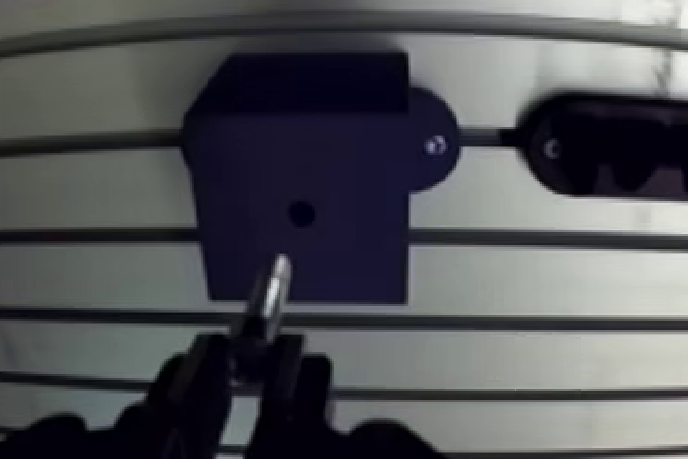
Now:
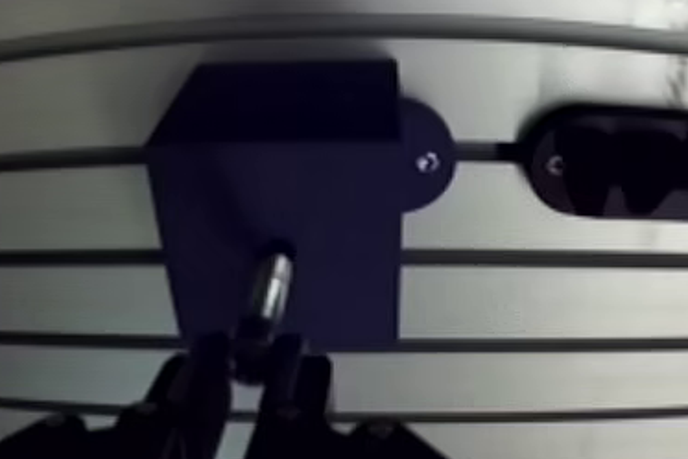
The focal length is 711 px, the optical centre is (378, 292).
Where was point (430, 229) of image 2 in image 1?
[436, 209]
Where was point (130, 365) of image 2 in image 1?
[161, 341]
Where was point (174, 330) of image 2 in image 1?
[206, 306]
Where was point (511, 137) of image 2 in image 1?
[512, 123]
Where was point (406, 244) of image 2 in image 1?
[414, 223]
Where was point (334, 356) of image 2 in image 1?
[350, 332]
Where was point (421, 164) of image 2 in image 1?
[429, 147]
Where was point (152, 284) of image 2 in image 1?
[186, 261]
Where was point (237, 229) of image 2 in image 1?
[264, 193]
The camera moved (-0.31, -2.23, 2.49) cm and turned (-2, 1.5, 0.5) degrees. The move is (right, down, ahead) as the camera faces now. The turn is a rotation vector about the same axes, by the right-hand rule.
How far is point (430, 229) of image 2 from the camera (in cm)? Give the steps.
Match in image 1: (436, 209)
Lens distortion: small
With the camera's turn undone = (436, 209) rotated by (2, -1.5, -0.5) degrees = (417, 183)
Shift in y = 183 - 229 = -46 px
Pixels from centre = 183 - 292 = -109 px
Depth = (focal length * move down - pixels from centre * move ahead) / shift = (711 * (-2.23) - (-109) * 2.49) / (-46) = (-1585.53 - (-271.41)) / (-46) = -1314.12 / (-46) = 28.6 cm
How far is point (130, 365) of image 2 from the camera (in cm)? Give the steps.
Match in image 1: (161, 341)
Lens distortion: too large to triangulate
Depth by eye ≈ 33.9 cm
